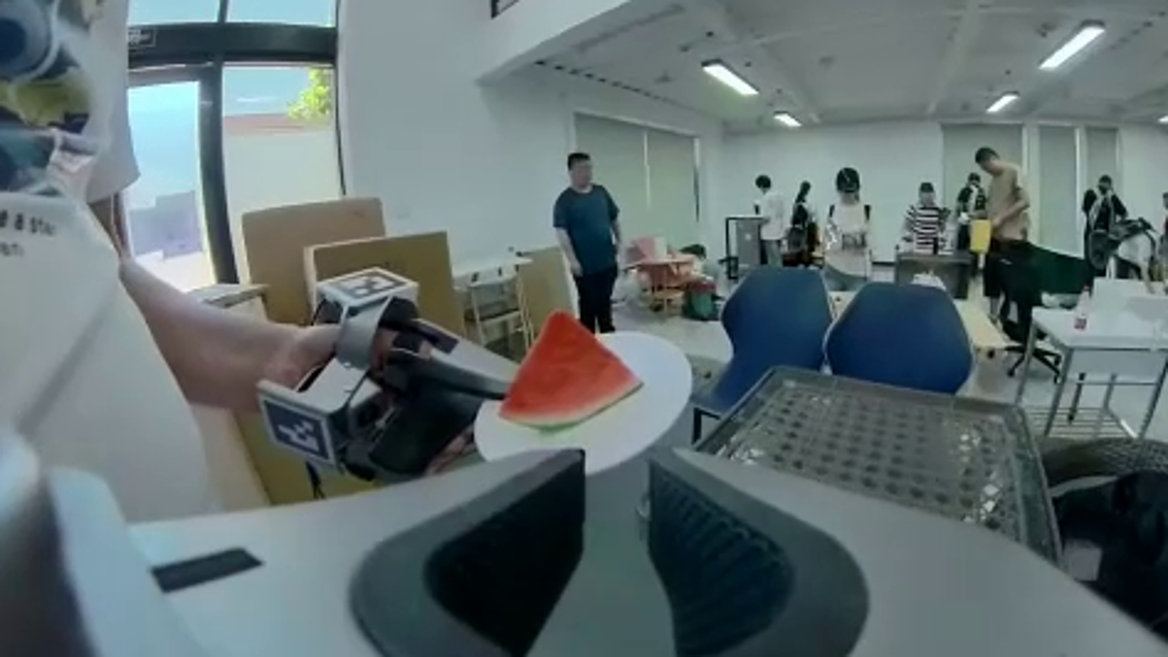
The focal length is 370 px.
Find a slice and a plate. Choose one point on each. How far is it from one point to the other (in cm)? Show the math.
Slice: pixel (569, 376), depth: about 22.4 cm
Plate: pixel (653, 379), depth: about 24.3 cm
Difference in the image plane: about 5.4 cm
Depth difference = 24.3 - 22.4 = 1.9 cm
Total distance = sqrt(difference in the image plane^2 + depth difference^2) = sqrt(5.4^2 + 1.9^2) = 5.7 cm
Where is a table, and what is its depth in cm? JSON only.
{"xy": [880, 445], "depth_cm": 58.4}
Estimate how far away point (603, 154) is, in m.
4.686
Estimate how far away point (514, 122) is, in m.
3.465
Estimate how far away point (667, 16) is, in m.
2.614
